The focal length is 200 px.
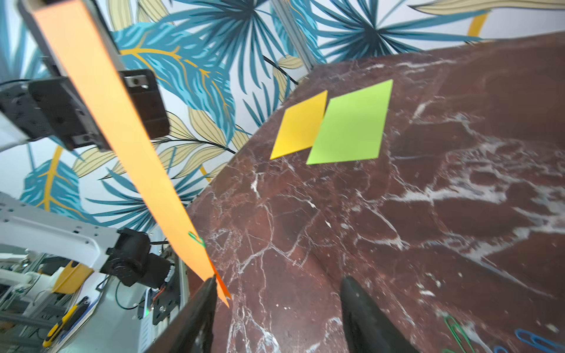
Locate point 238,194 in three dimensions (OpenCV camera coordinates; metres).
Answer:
(-0.107, 0.051, 0.542)

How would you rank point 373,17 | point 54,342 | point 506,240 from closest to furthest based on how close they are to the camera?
point 506,240, point 373,17, point 54,342

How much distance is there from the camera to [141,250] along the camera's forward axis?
1.415 ft

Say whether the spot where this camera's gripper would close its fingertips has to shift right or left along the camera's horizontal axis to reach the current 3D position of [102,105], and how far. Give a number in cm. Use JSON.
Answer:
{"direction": "left", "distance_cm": 10.5}

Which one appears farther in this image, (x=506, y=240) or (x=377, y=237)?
(x=377, y=237)

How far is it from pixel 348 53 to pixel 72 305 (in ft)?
4.281

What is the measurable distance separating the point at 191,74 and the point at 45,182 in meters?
0.518

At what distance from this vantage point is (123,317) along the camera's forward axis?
1.680 ft

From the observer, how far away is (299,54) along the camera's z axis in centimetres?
78.5

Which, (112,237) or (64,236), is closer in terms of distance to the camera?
(64,236)

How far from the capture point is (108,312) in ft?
1.867

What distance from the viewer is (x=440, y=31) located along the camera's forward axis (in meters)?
0.408

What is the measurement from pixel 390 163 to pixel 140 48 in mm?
705

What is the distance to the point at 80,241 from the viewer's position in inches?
14.54

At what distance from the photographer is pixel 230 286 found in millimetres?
370

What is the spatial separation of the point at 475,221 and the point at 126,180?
0.854 m

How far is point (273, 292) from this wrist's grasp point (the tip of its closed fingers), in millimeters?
249

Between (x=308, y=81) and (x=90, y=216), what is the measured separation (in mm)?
849

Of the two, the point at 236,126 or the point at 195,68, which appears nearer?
the point at 195,68

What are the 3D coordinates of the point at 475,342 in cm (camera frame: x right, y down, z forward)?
(17.2, 13.6, 17.2)

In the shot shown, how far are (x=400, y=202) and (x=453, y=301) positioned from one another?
11.5 cm

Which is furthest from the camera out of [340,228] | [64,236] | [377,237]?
[64,236]

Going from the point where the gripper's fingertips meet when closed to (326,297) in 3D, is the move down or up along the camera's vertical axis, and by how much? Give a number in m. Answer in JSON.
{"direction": "down", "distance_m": 0.102}

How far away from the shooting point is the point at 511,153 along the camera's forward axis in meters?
0.234

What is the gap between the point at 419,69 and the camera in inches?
15.99

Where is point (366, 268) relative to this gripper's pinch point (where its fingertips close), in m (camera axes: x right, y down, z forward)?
(0.113, 0.063, 0.159)

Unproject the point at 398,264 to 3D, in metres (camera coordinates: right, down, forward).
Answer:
(0.145, 0.101, 0.237)
